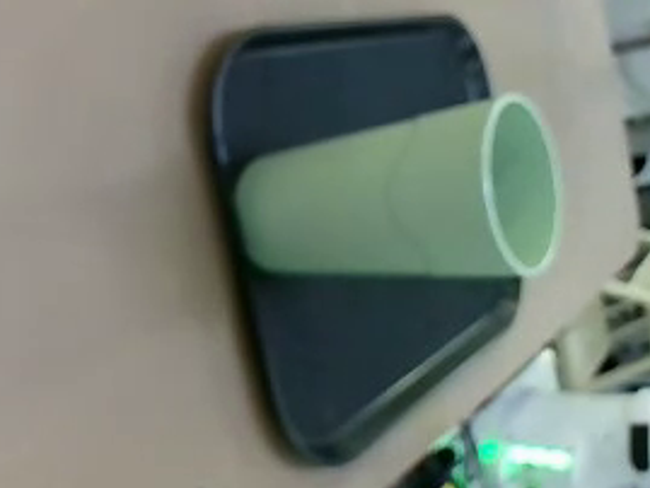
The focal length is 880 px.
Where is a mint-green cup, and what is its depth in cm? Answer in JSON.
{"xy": [443, 194], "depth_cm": 39.4}
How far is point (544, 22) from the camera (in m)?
0.901
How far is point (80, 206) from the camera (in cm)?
39.1
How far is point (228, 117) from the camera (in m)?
0.481
